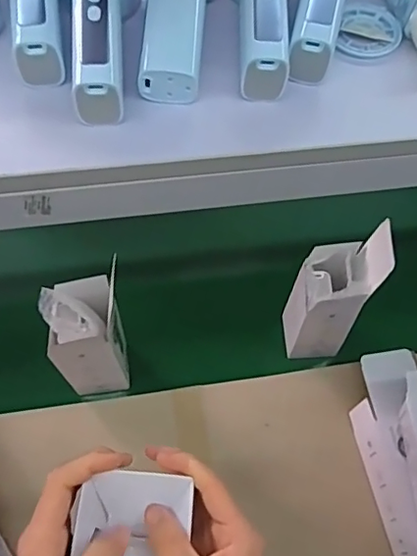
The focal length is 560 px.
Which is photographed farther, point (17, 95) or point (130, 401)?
point (130, 401)

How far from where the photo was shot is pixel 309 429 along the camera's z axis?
73.7 centimetres

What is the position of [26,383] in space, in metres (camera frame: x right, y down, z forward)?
(-0.303, 0.178, 0.921)

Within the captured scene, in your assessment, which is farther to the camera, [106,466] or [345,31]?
[345,31]

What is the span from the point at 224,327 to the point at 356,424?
41.3 centimetres

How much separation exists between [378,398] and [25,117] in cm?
52.5

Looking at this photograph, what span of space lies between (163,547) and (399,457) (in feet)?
1.372

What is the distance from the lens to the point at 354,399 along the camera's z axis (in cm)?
75.3

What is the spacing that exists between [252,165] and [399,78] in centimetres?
12.9

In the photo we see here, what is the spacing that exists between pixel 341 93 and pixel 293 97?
3.5 cm

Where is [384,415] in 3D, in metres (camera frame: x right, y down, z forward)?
(0.219, 0.172, 0.687)

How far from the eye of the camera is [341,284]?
0.663 m

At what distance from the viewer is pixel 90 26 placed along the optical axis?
36.5 centimetres

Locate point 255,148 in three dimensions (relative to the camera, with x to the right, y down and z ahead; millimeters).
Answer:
(33, -90, 395)

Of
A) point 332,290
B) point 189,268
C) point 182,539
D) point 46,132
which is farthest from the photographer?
point 189,268

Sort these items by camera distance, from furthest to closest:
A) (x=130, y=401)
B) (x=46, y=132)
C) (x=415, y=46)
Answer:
(x=130, y=401)
(x=415, y=46)
(x=46, y=132)

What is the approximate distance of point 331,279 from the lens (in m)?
0.670

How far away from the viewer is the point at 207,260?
1030 mm

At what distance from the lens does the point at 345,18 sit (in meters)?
0.442

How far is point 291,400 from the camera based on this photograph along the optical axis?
76.1 cm

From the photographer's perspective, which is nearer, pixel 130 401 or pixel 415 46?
pixel 415 46

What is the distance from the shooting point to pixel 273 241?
1.034m

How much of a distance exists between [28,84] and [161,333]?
0.709 m
